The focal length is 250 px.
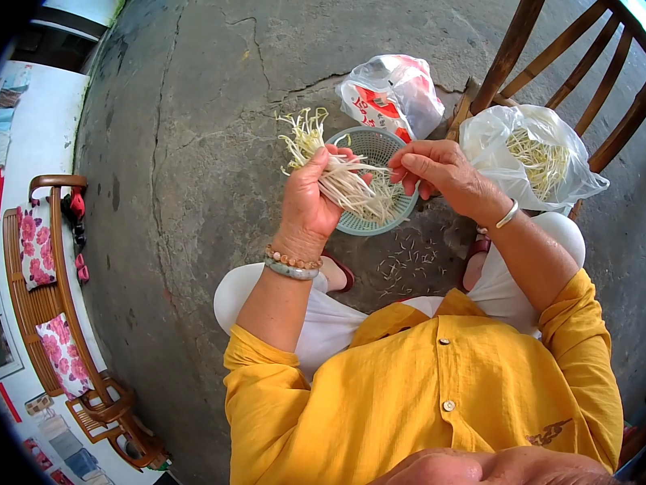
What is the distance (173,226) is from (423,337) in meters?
0.988

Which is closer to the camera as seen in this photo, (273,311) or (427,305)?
(273,311)

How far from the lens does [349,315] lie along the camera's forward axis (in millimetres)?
433

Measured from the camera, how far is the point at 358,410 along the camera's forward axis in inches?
8.12

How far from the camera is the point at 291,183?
26.5cm

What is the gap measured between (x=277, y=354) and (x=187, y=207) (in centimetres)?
79.2

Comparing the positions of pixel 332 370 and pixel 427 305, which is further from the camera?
pixel 427 305

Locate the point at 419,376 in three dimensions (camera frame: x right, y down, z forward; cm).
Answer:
(9.9, 14.2, 21.9)

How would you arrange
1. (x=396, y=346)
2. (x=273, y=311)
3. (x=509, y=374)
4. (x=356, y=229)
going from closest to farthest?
(x=509, y=374), (x=396, y=346), (x=273, y=311), (x=356, y=229)

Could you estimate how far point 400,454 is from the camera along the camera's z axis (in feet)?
0.511

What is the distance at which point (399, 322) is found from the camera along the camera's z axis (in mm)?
364

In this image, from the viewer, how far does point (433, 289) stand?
26.72 inches

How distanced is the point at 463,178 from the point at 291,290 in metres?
0.230

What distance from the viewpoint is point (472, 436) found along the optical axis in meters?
0.138

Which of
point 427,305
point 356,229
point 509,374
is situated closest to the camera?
point 509,374

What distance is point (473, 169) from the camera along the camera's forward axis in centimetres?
23.2

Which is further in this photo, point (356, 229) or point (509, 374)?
point (356, 229)

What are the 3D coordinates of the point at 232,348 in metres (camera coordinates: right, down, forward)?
(-0.120, 0.138, 0.288)

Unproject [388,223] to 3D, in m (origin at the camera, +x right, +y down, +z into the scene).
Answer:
(0.166, -0.050, 0.617)

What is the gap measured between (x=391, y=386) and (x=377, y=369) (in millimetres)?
27

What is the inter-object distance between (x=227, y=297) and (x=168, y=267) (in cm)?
79.5

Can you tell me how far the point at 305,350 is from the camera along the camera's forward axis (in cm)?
37.6

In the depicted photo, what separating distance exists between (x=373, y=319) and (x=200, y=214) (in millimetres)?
750
